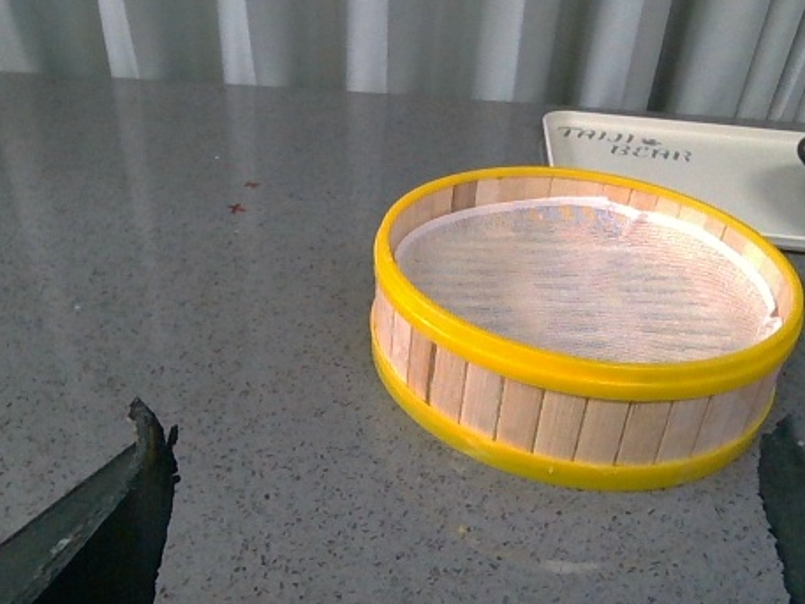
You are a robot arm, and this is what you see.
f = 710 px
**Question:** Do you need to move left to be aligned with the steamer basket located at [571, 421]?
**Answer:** No.

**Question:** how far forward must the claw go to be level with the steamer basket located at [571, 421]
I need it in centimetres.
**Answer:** 15.3 cm.

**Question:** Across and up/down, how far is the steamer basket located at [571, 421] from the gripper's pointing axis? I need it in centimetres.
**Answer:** Right by 6.4 cm / down by 11.7 cm.

